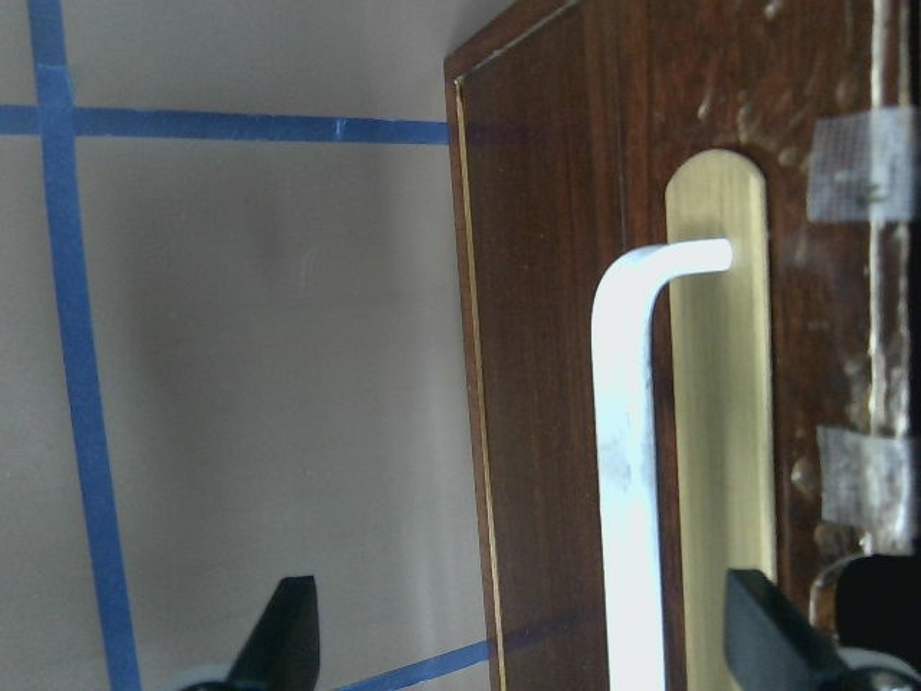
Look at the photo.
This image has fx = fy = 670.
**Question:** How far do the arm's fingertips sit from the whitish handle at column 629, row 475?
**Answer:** 4.0 cm

